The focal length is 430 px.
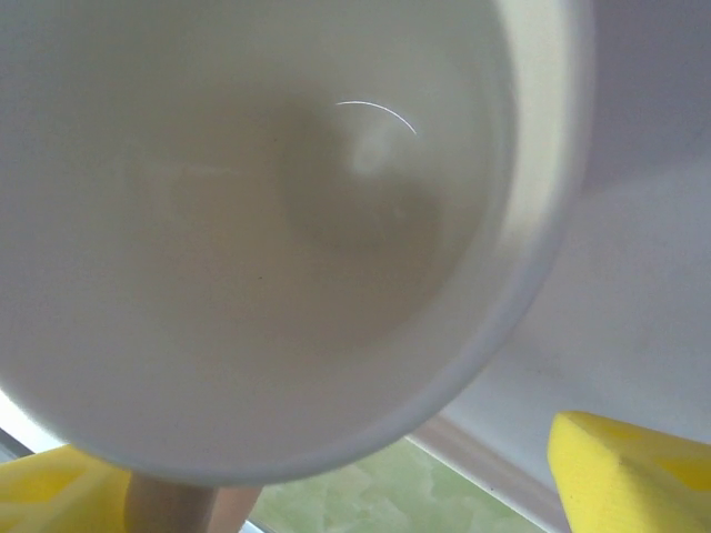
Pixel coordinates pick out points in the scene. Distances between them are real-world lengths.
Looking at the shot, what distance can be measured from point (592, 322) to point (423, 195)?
0.214ft

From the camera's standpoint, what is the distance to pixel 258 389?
6.1 cm

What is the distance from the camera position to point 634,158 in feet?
0.410

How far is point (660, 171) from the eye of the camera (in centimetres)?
12.4

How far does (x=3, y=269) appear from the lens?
61 mm

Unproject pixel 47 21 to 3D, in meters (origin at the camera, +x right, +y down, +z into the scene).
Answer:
(-0.049, -0.039, 0.068)

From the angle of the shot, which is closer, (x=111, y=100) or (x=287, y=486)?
(x=111, y=100)

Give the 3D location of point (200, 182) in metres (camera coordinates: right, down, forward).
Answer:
(-0.038, -0.020, 0.104)

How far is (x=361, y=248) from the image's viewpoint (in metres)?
0.138

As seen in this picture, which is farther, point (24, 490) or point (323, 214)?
point (323, 214)

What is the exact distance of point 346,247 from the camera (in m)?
0.138

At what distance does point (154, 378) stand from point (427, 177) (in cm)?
9.8

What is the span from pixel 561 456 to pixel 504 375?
52 mm

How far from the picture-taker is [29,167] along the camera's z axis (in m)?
0.069

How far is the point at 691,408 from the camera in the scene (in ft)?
0.426

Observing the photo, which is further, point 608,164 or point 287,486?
point 287,486

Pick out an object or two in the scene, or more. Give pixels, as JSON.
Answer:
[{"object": "cup", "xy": [278, 222]}]

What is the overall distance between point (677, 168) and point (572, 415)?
0.276 feet
